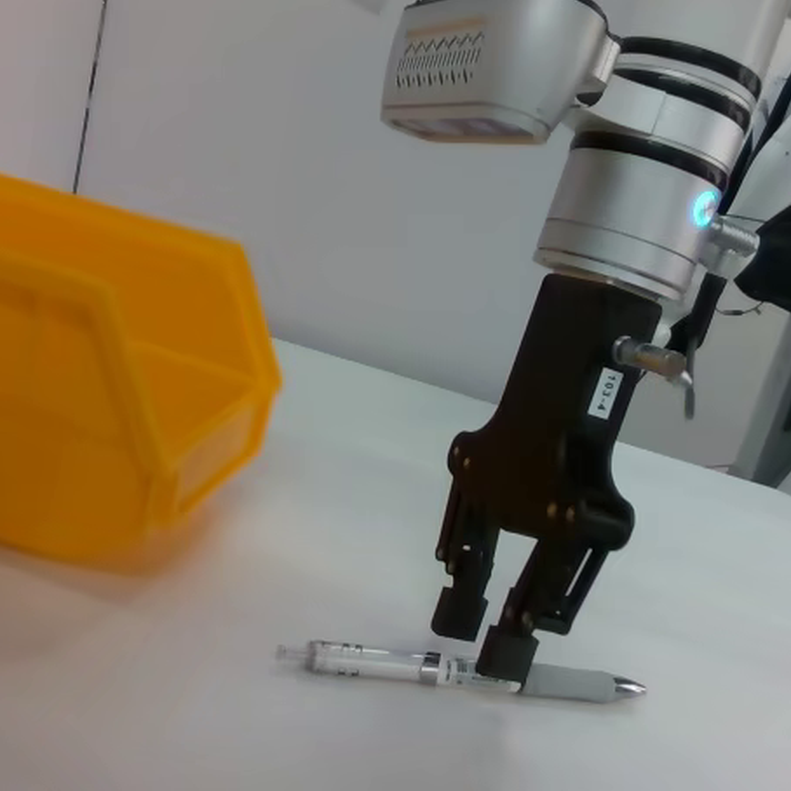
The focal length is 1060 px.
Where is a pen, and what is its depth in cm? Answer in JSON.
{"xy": [466, 669], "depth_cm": 41.0}
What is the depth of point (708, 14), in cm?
32.8
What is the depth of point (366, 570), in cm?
47.9
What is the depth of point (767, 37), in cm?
33.4
